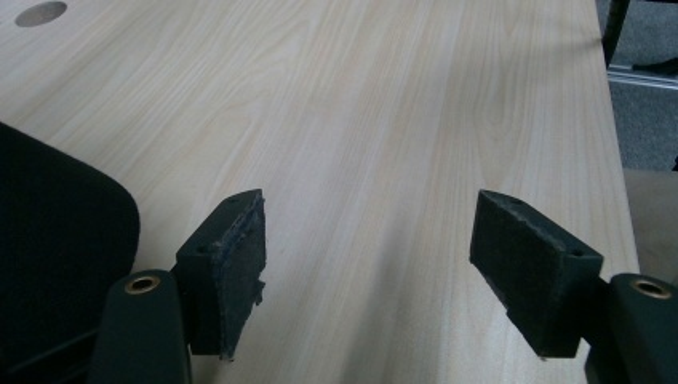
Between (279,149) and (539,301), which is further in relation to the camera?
(279,149)

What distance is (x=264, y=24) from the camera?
12.26 inches

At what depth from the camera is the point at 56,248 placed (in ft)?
0.344

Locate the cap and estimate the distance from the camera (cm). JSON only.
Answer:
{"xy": [48, 240], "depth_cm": 10.5}

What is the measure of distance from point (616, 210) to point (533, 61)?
0.428ft

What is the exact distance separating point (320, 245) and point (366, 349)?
0.057 metres

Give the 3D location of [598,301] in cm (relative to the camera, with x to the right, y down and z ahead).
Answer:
(5.3, 2.2, 7.0)

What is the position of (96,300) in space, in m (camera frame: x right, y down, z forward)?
(-0.064, 0.029, 0.091)

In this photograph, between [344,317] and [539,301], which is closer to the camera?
[539,301]

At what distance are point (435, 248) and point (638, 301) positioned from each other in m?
0.120

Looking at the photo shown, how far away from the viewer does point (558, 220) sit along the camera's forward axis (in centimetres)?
18.5

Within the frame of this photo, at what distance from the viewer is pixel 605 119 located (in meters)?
0.222

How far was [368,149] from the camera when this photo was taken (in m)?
0.221

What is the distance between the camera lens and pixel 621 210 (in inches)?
7.31

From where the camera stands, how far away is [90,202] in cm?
12.5

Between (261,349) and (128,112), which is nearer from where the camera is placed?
(261,349)

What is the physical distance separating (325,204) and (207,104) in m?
0.127

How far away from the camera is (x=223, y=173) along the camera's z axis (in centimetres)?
21.8
